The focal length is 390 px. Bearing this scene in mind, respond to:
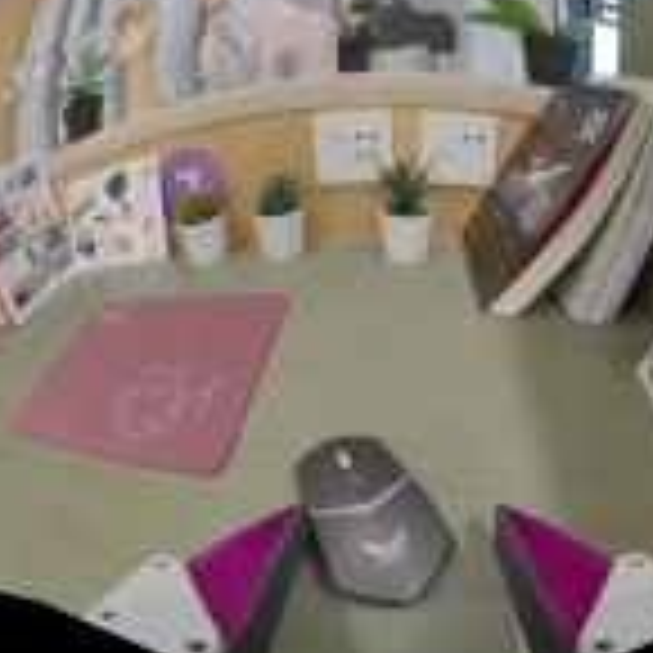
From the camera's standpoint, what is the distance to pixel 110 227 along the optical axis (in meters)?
0.528

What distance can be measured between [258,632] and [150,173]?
1.792 feet

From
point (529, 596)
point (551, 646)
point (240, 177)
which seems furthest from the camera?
point (240, 177)

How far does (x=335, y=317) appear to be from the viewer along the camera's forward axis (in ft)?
1.169

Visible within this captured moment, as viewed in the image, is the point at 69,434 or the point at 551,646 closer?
the point at 551,646

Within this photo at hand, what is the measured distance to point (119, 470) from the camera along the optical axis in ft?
0.782

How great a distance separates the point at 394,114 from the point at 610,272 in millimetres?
286

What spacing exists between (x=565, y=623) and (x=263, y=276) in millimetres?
420

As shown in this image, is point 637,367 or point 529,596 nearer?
point 529,596

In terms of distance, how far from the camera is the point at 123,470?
238 millimetres

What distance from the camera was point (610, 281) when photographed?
28.0 centimetres

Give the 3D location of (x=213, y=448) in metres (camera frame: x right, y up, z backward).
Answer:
(-0.077, -0.078, -0.247)

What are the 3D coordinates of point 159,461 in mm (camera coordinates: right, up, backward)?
(-117, -88, -241)

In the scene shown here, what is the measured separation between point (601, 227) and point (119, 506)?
0.434 m

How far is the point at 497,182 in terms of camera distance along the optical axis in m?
0.406

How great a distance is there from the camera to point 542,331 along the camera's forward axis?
30.9 cm

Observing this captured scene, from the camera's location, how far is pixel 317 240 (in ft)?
1.665

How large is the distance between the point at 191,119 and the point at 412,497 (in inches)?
19.25

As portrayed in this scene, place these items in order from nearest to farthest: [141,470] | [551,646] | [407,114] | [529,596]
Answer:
1. [551,646]
2. [529,596]
3. [141,470]
4. [407,114]

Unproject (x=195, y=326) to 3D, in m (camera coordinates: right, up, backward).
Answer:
(-0.128, 0.002, -0.371)

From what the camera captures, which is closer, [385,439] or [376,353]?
[385,439]

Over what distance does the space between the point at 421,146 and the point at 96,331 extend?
1.387ft

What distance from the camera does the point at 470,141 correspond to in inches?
15.62
